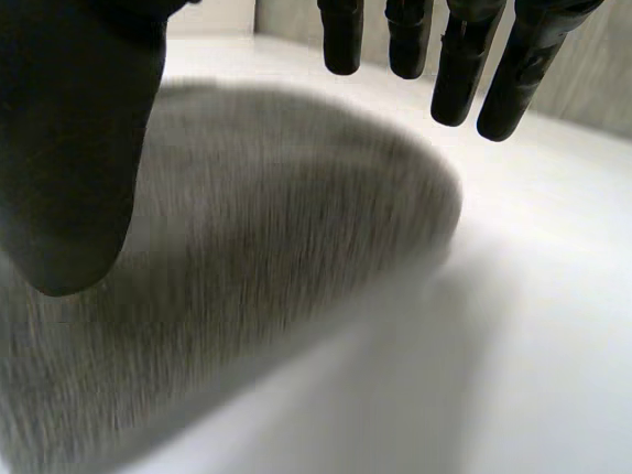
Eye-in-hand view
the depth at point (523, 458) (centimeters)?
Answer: 16.1 centimeters
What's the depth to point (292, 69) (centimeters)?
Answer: 62.9 centimeters
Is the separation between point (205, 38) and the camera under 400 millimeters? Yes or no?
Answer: no
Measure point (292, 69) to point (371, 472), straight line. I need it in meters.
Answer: 0.580 meters
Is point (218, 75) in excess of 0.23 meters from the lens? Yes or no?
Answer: yes
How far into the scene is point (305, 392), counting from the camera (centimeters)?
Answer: 17.6 centimeters
